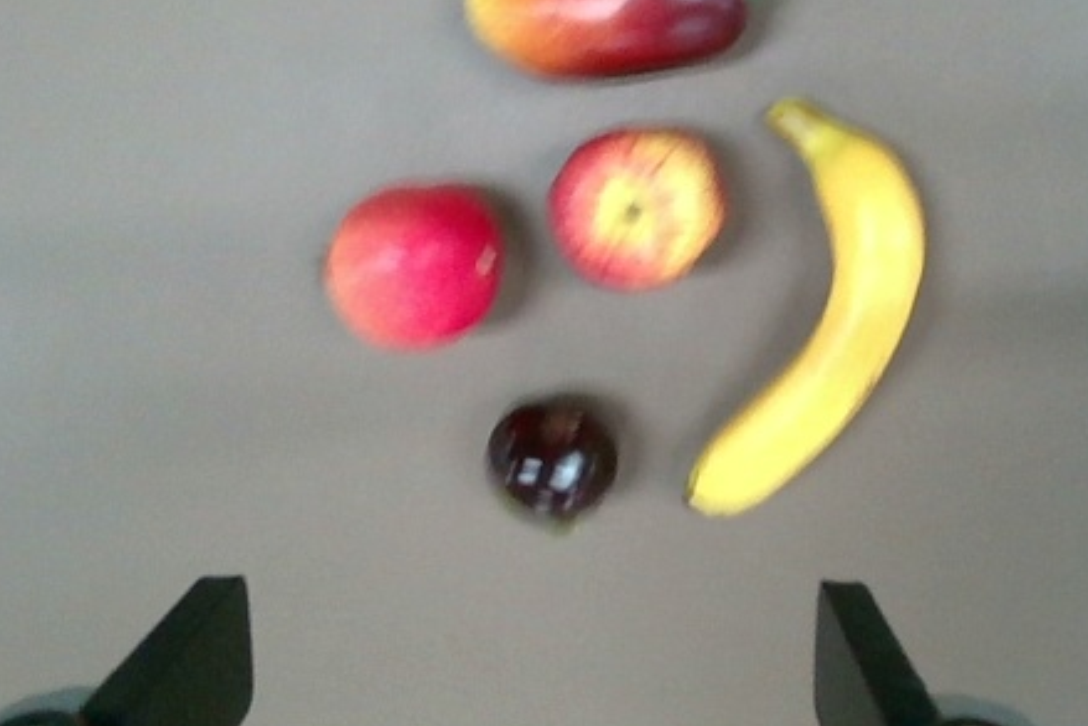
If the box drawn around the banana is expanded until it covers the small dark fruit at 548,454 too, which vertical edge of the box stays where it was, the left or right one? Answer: Right
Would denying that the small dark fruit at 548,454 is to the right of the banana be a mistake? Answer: No
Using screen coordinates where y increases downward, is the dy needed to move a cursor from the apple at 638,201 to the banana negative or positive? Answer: Positive
